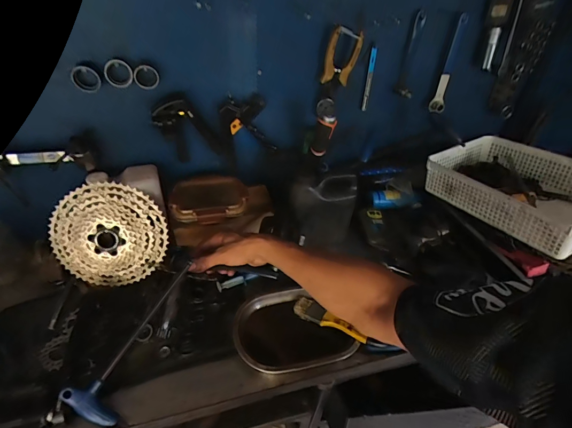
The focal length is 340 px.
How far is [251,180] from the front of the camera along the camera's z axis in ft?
2.429

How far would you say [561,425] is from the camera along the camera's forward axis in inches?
7.62

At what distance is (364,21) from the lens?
0.624m

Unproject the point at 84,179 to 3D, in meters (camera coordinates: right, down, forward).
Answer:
(-0.356, -0.062, 0.607)

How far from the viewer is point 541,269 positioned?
2.109 ft

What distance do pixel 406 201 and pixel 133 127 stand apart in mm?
632

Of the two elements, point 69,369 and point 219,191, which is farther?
point 219,191

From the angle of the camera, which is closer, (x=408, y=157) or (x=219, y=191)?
(x=219, y=191)

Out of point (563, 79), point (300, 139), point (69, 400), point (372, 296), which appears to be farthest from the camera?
point (563, 79)

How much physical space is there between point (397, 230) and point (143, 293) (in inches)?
21.74

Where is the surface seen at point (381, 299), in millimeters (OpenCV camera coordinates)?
(115, 103, 416)

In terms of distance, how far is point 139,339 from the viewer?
57.5cm

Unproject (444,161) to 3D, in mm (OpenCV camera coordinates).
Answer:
(385, -128, 836)

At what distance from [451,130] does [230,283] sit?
0.615 m

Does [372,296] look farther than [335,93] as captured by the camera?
No

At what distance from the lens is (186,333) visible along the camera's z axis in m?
0.596

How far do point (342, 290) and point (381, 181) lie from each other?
0.472 meters

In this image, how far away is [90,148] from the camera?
0.608 metres

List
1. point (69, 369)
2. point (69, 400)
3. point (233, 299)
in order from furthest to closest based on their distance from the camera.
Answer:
point (233, 299) → point (69, 369) → point (69, 400)

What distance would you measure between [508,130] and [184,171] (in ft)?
2.596

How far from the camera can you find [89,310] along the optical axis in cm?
57.6

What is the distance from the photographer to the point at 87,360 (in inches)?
21.59

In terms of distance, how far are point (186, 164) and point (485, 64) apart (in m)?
0.667
